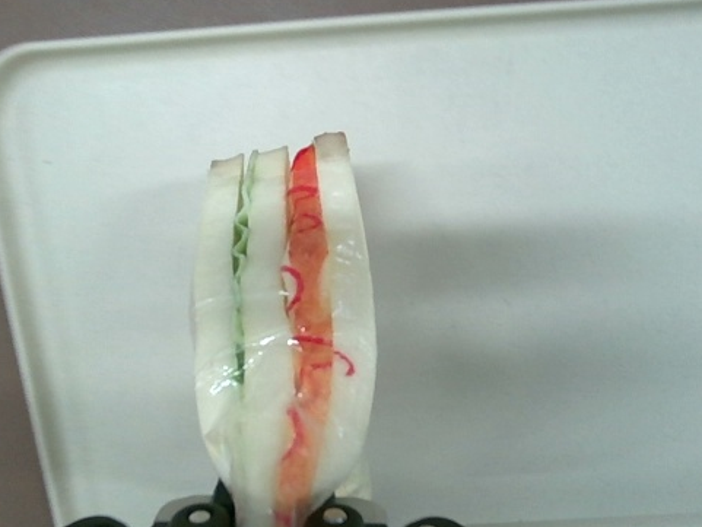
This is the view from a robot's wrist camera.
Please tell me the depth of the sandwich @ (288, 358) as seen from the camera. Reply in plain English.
It's 13.7 centimetres away.
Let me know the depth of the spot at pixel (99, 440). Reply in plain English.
About 27.9 centimetres from the camera.
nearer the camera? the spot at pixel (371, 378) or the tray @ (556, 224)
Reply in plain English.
Should be the spot at pixel (371, 378).
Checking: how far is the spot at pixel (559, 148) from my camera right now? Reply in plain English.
About 25.6 centimetres.
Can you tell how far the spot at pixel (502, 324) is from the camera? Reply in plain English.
27.1 centimetres from the camera.
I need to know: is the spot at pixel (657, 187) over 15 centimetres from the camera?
Yes
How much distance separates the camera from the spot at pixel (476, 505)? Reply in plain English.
The depth is 29.0 centimetres.
